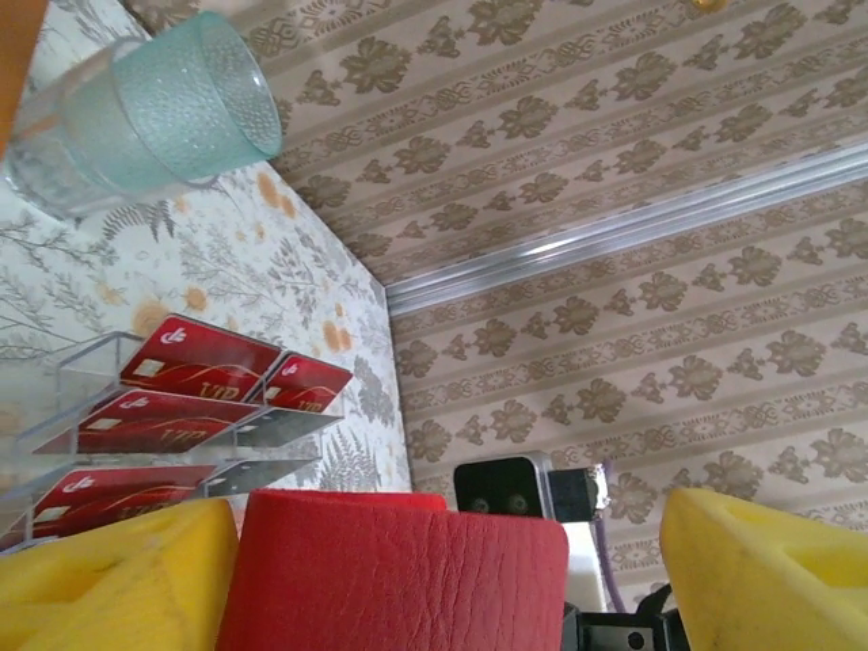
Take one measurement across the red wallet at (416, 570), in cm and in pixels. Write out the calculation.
Actual size ≈ 5.2 cm
Endpoints: (235, 570), (566, 570)
Size in pixels = 566 − 235 = 331 px
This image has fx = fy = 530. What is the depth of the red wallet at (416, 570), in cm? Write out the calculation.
Depth = focal length × actual size ÷ size in pixels = 530 × 5.2 ÷ 331 = 8.3 cm
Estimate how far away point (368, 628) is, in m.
0.075
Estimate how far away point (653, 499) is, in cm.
70.4
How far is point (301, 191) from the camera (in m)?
0.675
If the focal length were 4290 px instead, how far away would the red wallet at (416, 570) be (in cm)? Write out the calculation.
Depth = focal length × actual size ÷ size in pixels = 4290 × 5.2 ÷ 331 = 67.4 cm
